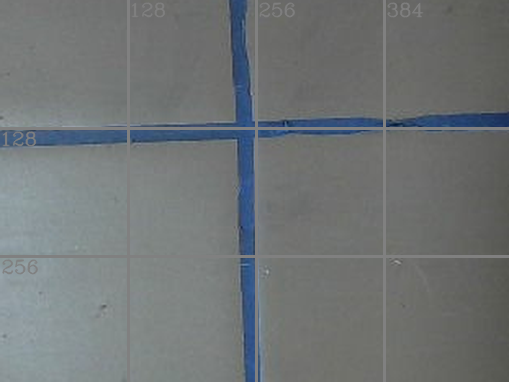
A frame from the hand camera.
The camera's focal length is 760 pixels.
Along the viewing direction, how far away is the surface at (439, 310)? around 19.0 in
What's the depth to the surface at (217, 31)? around 17.8 in
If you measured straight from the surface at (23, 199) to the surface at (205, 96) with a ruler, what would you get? around 5.1 in
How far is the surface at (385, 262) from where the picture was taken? around 18.8 in
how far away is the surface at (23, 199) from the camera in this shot around 18.5 in
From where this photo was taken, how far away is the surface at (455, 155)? around 18.3 in
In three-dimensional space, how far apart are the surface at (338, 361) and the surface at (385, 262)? around 2.9 in
